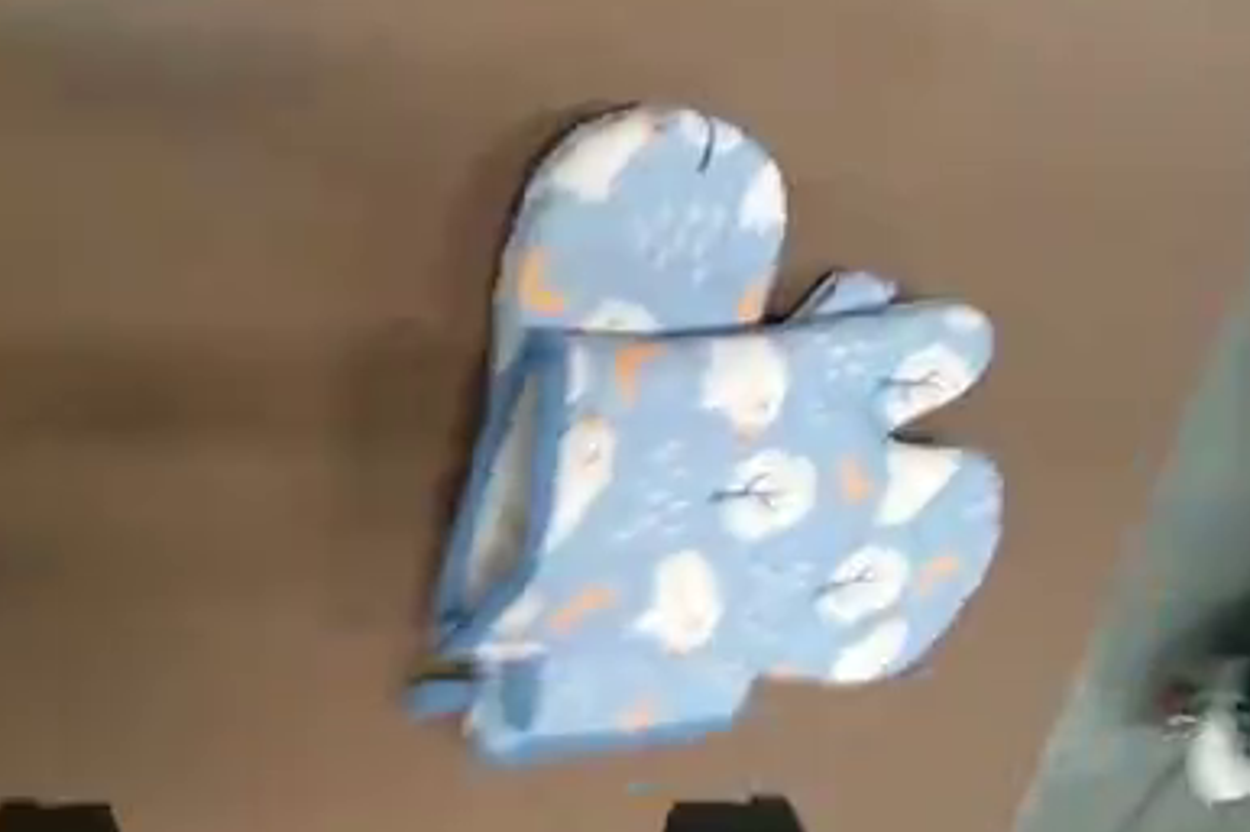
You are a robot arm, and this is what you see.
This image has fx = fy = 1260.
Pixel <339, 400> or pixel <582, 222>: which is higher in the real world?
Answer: Pixel <582, 222> is higher.
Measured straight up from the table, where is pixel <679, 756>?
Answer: Its height is 0.0 inches.
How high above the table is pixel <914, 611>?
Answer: Its height is 0.8 inches.
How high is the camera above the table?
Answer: The camera is at 15.6 inches.
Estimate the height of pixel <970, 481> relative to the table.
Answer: It's 0.9 inches up.
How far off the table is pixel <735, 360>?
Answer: It's 0.9 inches up.
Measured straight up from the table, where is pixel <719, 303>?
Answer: Its height is 0.7 inches.
